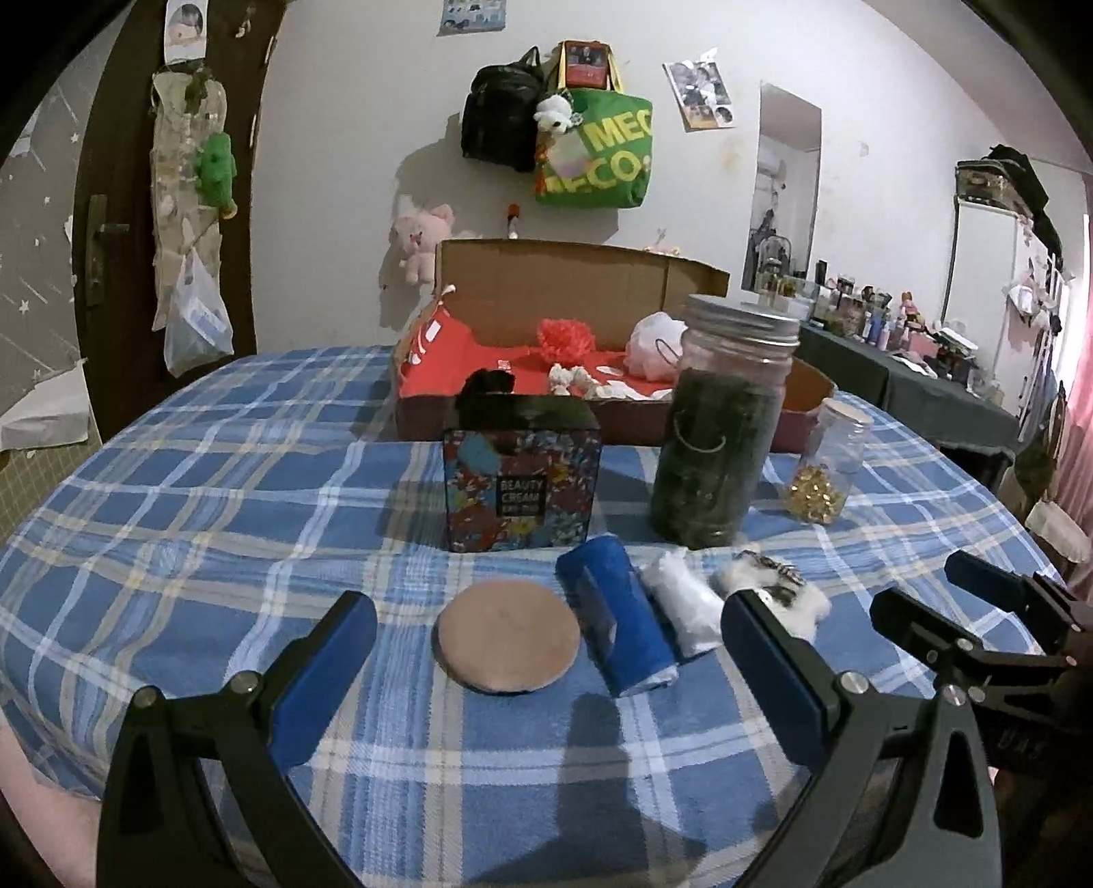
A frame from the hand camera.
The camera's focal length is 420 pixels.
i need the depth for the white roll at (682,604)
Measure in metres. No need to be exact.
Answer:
The white roll at (682,604) appears at a camera distance of 0.16 metres.
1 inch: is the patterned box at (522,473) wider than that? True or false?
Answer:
True.
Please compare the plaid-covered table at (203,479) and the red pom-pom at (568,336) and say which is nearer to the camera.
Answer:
Between the plaid-covered table at (203,479) and the red pom-pom at (568,336), the one that comes first in depth is the plaid-covered table.
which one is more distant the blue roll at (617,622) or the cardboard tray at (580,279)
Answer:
For the blue roll at (617,622) versus the cardboard tray at (580,279), the deeper object is the cardboard tray.
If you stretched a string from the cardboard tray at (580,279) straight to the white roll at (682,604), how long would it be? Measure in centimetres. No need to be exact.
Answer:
The straight-line distance between the cardboard tray at (580,279) and the white roll at (682,604) is 44 centimetres.
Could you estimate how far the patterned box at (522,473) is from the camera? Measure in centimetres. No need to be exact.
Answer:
Looking through the camera, the patterned box at (522,473) is about 18 centimetres away.
